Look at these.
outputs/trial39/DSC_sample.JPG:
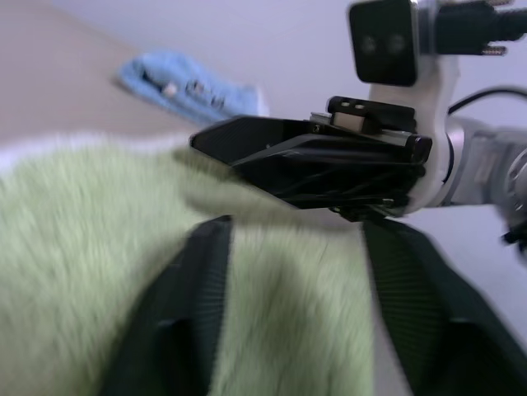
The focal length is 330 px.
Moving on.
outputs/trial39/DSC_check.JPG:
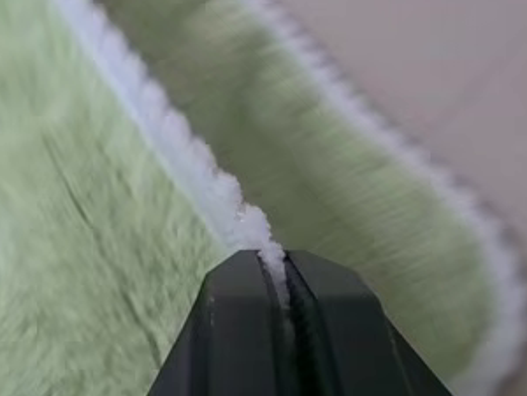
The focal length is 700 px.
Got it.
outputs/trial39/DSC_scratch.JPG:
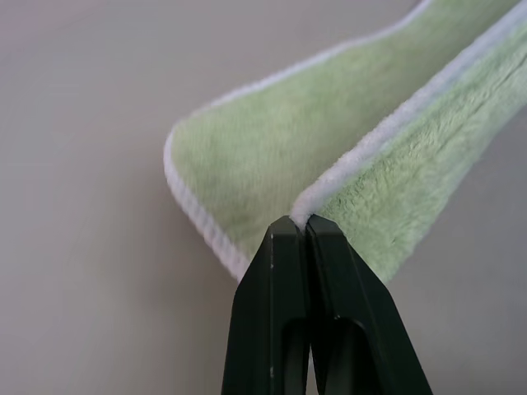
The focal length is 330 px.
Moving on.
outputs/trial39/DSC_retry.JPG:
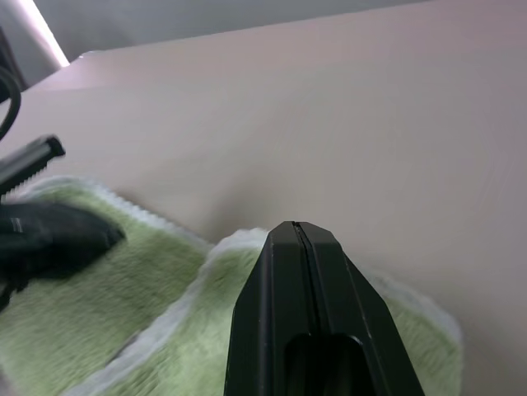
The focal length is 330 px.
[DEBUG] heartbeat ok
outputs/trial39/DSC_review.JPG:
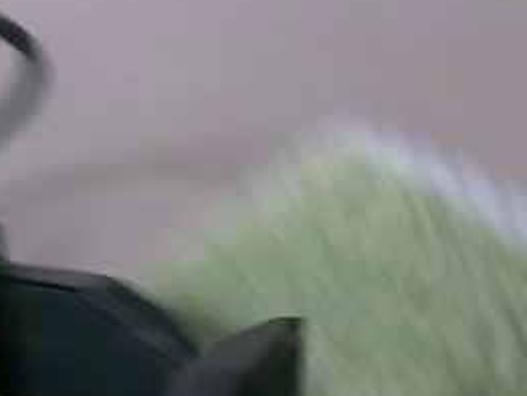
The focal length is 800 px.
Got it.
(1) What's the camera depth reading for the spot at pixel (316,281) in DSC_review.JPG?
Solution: Seen from the camera, the spot at pixel (316,281) in DSC_review.JPG lies at a depth of 5.9 inches.
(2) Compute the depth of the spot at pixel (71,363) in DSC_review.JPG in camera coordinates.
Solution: In camera coordinates, the spot at pixel (71,363) in DSC_review.JPG has a depth of 5.8 inches.
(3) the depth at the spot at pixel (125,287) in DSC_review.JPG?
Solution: The picture puts the spot at pixel (125,287) in DSC_review.JPG at a depth of 5.7 inches.
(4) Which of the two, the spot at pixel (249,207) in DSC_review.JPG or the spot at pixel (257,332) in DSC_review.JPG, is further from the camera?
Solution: Of the spot at pixel (249,207) in DSC_review.JPG and the spot at pixel (257,332) in DSC_review.JPG, the one farther from the camera is the spot at pixel (249,207) in DSC_review.JPG.
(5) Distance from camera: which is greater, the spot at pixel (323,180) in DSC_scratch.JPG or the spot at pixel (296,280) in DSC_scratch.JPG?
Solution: Comparing the spot at pixel (323,180) in DSC_scratch.JPG with the spot at pixel (296,280) in DSC_scratch.JPG, the object at greater depth is the spot at pixel (323,180) in DSC_scratch.JPG.
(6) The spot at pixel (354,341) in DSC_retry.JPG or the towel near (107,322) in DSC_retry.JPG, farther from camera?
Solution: Comparing the towel near (107,322) in DSC_retry.JPG and the spot at pixel (354,341) in DSC_retry.JPG, the more distant object is the towel near (107,322) in DSC_retry.JPG.
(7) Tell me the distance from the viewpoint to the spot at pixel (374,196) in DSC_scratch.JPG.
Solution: The z-distance from the camera to the spot at pixel (374,196) in DSC_scratch.JPG is 4.4 inches.
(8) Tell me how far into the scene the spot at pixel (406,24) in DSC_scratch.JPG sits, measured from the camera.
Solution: The camera sees the spot at pixel (406,24) in DSC_scratch.JPG at a depth of 9.6 inches.
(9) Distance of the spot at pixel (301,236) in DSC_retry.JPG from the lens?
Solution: The picture puts the spot at pixel (301,236) in DSC_retry.JPG at a depth of 3.2 inches.
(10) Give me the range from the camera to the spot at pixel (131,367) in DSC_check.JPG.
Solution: The spot at pixel (131,367) in DSC_check.JPG is at a depth of 4.2 inches.
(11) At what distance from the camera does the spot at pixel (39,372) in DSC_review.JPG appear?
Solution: Seen from the camera, the spot at pixel (39,372) in DSC_review.JPG lies at a depth of 6.1 inches.
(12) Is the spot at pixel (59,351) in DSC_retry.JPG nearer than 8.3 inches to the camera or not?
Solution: yes
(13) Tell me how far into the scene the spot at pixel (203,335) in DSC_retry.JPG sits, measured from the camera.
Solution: The depth of the spot at pixel (203,335) in DSC_retry.JPG is 4.6 inches.
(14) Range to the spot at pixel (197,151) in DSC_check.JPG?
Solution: Measured from the camera, the spot at pixel (197,151) in DSC_check.JPG is 4.0 inches away.
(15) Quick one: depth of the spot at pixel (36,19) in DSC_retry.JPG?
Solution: As far as I can tell, the spot at pixel (36,19) in DSC_retry.JPG is 34.6 inches from the camera.
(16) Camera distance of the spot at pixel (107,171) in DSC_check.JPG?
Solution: The depth of the spot at pixel (107,171) in DSC_check.JPG is 5.0 inches.
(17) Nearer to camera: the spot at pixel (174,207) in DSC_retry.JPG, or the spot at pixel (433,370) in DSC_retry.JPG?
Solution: From the camera's viewpoint, the closer of the spot at pixel (174,207) in DSC_retry.JPG and the spot at pixel (433,370) in DSC_retry.JPG is the spot at pixel (433,370) in DSC_retry.JPG.
